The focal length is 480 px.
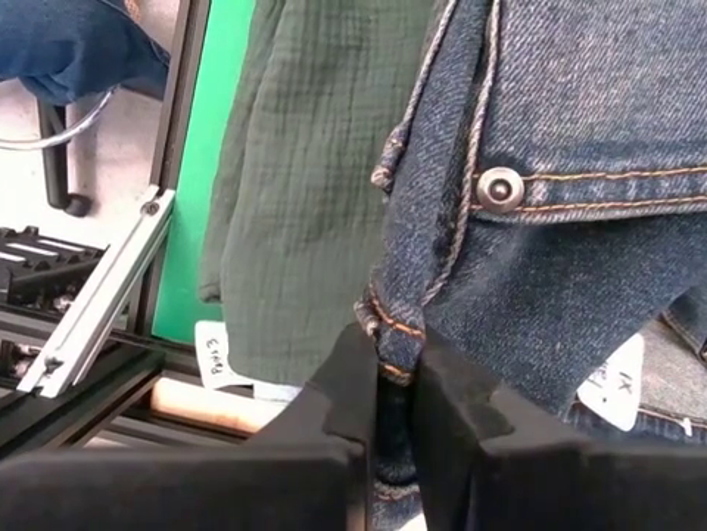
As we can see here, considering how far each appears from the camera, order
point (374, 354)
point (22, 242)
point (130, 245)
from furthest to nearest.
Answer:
point (22, 242)
point (130, 245)
point (374, 354)

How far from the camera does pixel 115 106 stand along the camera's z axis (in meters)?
1.139

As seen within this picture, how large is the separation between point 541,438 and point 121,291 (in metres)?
0.278

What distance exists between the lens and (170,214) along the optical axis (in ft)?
1.089

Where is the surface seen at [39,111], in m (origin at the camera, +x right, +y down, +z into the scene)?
(-0.726, -0.355, 1.072)

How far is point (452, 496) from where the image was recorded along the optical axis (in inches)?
2.70

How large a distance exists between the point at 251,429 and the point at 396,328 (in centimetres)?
29.0

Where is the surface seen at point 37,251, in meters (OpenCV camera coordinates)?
(-0.298, -0.013, 0.439)

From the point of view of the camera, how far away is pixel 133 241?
0.300 metres

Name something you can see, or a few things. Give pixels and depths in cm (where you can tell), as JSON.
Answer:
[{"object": "fly", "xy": [389, 332], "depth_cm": 8.9}, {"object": "metal button", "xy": [501, 188]}]

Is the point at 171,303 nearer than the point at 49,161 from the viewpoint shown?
Yes

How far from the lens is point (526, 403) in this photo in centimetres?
6.5

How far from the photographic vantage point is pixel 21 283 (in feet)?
1.160

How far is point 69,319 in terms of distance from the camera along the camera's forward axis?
0.258 meters

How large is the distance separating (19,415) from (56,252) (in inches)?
10.79

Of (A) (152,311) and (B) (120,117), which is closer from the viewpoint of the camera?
(A) (152,311)

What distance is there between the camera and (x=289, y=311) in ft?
0.782

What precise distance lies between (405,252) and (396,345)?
0.060 feet
